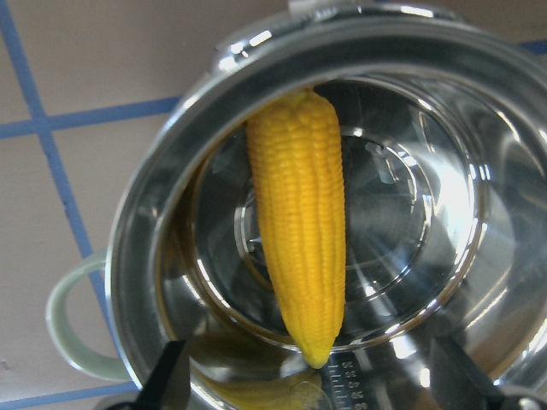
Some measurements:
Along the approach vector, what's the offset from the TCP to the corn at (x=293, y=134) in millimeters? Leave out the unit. 41
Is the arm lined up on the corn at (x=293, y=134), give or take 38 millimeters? no
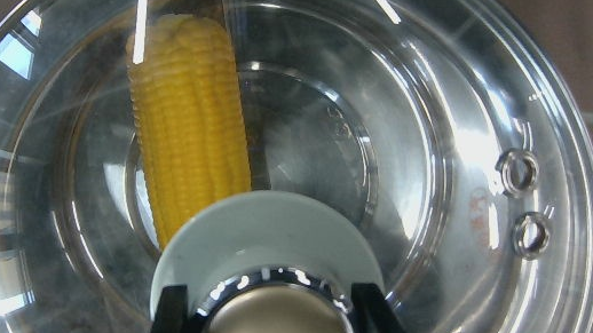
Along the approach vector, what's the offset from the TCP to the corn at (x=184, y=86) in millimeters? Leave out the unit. 71
